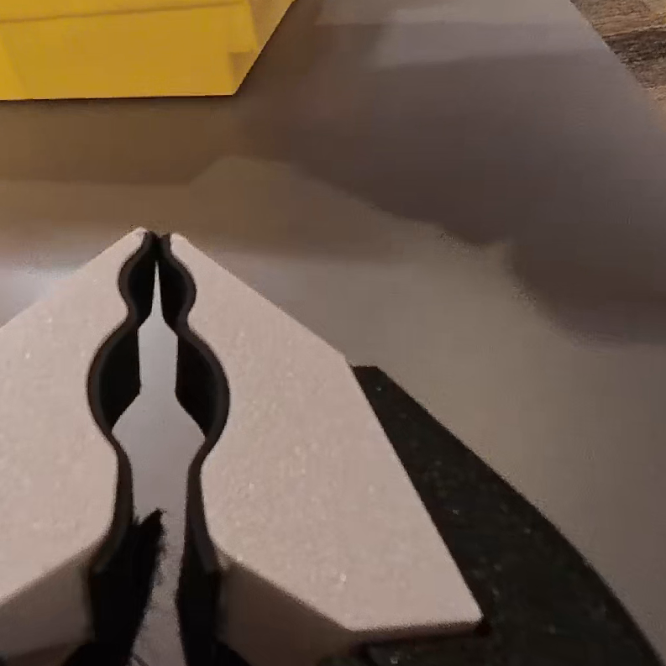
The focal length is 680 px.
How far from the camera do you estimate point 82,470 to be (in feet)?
0.245

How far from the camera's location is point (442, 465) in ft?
0.286

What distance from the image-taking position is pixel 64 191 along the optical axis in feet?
1.006

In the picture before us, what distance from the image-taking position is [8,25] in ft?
1.078

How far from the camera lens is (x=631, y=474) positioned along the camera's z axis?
19.7cm

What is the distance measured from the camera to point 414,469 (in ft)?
0.282
